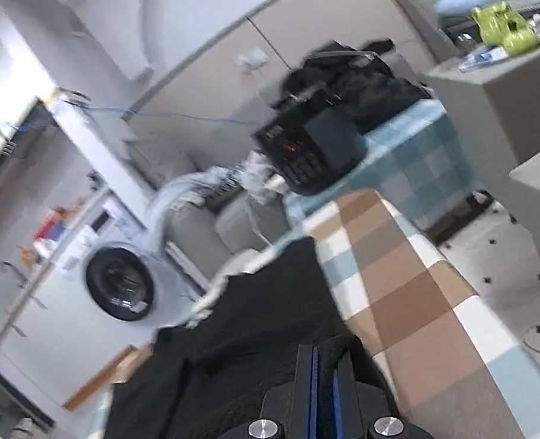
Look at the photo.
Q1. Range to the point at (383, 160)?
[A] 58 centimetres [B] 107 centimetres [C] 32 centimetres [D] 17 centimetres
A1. B

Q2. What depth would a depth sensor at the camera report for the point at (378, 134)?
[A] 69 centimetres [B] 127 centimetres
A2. B

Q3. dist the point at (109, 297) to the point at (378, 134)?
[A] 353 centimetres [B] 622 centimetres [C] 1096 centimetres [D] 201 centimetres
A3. D

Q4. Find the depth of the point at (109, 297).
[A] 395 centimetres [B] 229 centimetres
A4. B

